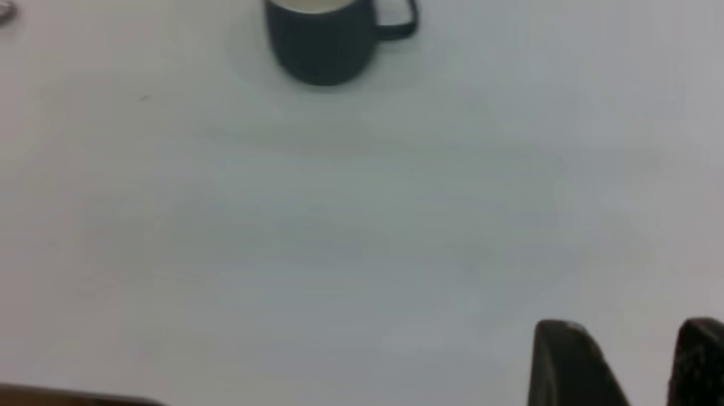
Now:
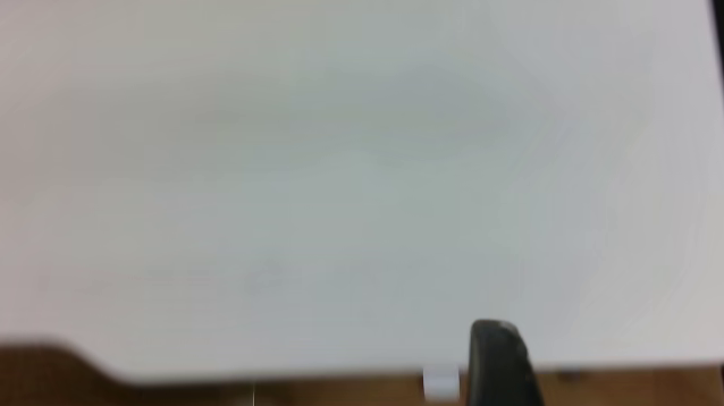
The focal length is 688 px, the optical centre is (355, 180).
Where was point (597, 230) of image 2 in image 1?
hidden
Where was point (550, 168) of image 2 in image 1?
[641, 286]
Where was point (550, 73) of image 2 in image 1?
[643, 195]
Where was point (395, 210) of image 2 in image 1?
[483, 310]
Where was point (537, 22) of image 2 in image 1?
[630, 147]
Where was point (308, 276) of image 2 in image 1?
[393, 365]
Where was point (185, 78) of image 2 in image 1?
[297, 171]
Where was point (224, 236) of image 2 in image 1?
[317, 317]
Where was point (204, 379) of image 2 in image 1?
out of view
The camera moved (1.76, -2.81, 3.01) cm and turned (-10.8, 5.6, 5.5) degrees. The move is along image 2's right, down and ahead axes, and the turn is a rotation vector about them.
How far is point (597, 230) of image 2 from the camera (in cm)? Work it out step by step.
Same point in image 1: hidden, so can't triangulate
Depth ≈ 45.2 cm
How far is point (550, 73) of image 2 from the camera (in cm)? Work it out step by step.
Same point in image 1: (643, 195)
Lens distortion: small
With the camera's turn undone = (643, 195) rotated by (10.8, -5.6, -5.5) degrees = (565, 42)
Disparity in y = 42 - 73 = -31 px
Pixels from centre = 42 - 180 = -138 px
Depth = (focal length × move down - pixels from centre × move ahead) / disparity = (688 × (-2.81) - (-138) × 3.01) / (-31) = (-1933.28 - (-415.38)) / (-31) = -1517.9 / (-31) = 49.0 cm
